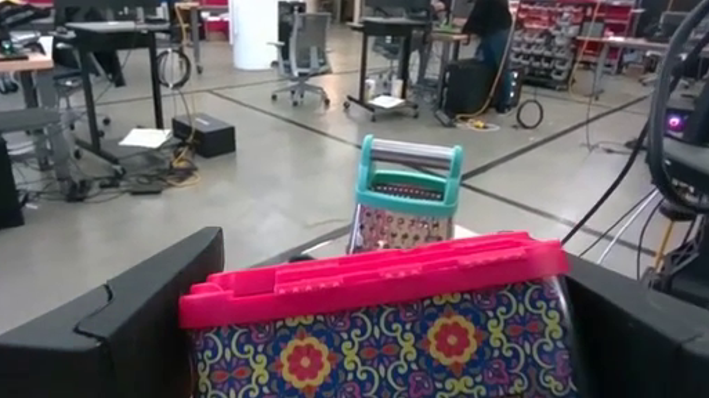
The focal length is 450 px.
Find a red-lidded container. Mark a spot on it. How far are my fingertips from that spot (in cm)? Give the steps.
Where the fingertips would meet: at (362, 248), depth ≈ 11.0 cm
Red-lidded container: at (424, 329), depth ≈ 6.7 cm
Forward = object depth - fingertip depth = 6.7 - 11.0 = -4.3 cm
Right of the fingertips ≈ 0.6 cm
Down from the fingertips ≈ 0.5 cm
Total distance = √(forward² + right² + down²) = √((-4.3)² + 0.6² + 0.5²) = 4.4 cm
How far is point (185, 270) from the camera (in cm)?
8.4
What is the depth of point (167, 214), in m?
2.682
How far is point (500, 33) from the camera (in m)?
4.702
